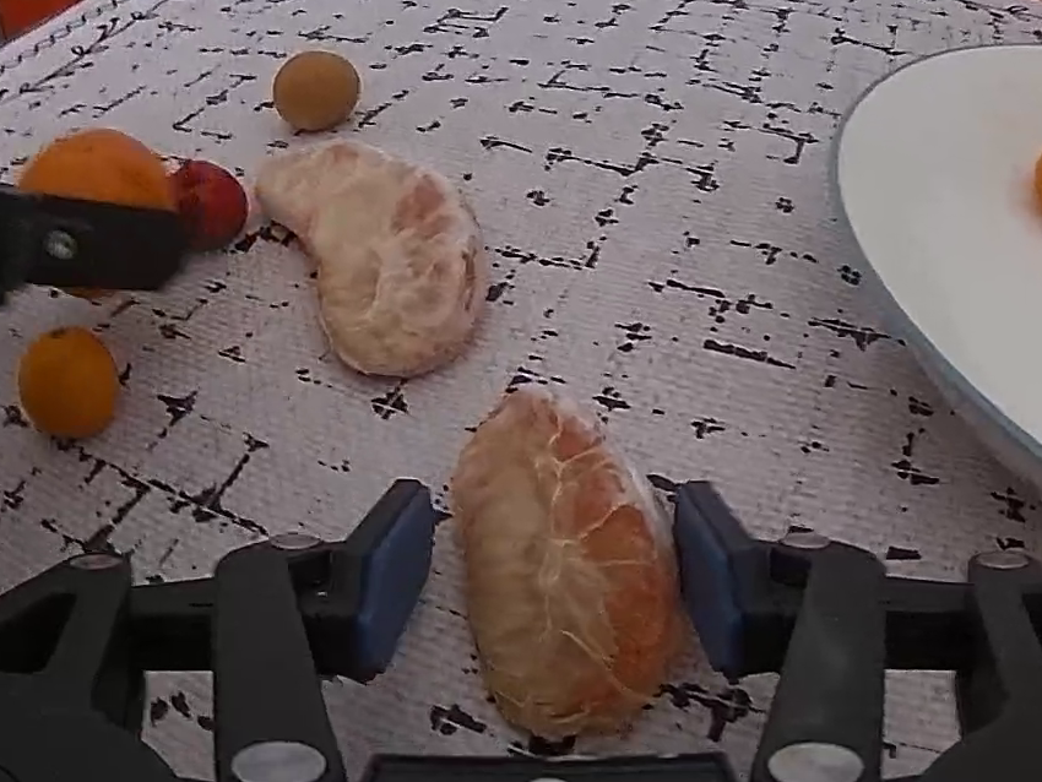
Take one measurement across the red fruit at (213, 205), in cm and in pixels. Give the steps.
True size ≈ 2.5 cm
Edges: (196, 159), (228, 246)
Size in pixels = sqrt((228 - 196)^2 + (246 - 159)^2) = 93 px
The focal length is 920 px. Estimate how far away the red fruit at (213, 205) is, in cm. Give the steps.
Depth = focal length * true size / size in pixels = 920 * 2.5 / 93 = 24.7 cm
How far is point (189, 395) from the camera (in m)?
0.20
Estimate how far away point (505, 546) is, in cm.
12.3
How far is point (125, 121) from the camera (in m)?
0.30
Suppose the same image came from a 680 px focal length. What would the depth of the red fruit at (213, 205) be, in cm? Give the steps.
Depth = focal length * true size / size in pixels = 680 * 2.5 / 93 = 18.3 cm
